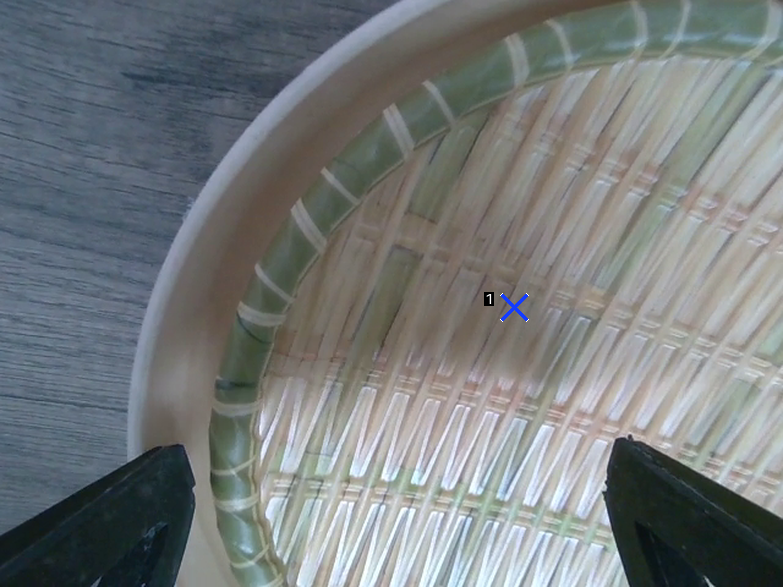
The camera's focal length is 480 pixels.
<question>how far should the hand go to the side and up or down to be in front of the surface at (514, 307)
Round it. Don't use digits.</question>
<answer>right: two centimetres, up: three centimetres</answer>
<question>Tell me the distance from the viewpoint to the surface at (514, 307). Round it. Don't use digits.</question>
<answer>ten centimetres</answer>
